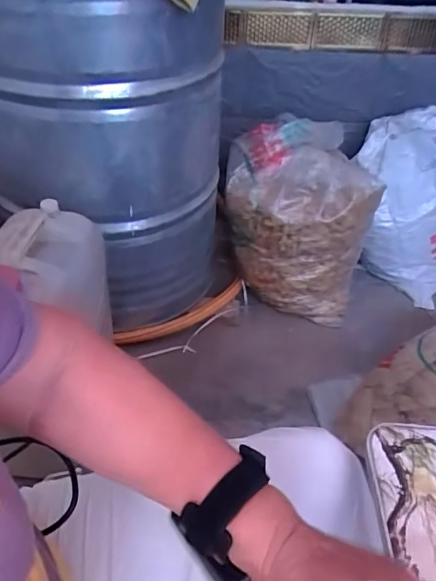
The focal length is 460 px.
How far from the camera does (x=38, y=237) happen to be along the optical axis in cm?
87.6

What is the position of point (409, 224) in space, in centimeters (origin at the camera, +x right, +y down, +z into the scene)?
(55.8, -19.1, 133.5)

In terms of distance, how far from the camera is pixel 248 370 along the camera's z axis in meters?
1.19

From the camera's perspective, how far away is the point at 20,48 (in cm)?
81.6

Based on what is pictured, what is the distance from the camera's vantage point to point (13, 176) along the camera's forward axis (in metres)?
1.01

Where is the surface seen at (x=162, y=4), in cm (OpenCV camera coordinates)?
(-10.4, -53.8, 86.3)

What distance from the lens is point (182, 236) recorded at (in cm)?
117.5

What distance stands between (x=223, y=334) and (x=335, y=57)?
921 millimetres

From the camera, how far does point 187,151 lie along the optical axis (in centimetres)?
103.8

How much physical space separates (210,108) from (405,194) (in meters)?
0.63

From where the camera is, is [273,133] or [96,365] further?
[273,133]

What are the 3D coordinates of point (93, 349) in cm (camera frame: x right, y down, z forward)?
(-8.8, 4.2, 32.2)

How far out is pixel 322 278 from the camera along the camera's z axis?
4.106 feet

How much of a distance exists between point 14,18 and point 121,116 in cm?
23.1

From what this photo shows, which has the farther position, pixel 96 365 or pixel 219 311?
pixel 219 311

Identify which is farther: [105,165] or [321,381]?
[321,381]

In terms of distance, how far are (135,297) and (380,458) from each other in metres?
0.84

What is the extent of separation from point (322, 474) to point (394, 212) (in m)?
1.05

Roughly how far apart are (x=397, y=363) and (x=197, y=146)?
64.5 centimetres

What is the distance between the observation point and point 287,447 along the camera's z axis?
0.45m

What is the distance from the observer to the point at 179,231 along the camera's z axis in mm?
1156

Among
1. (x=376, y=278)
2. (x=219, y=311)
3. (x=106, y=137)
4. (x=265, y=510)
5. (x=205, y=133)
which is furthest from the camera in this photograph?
(x=376, y=278)

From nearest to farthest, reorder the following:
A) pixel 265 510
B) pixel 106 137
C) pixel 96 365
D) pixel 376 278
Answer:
pixel 265 510, pixel 96 365, pixel 106 137, pixel 376 278
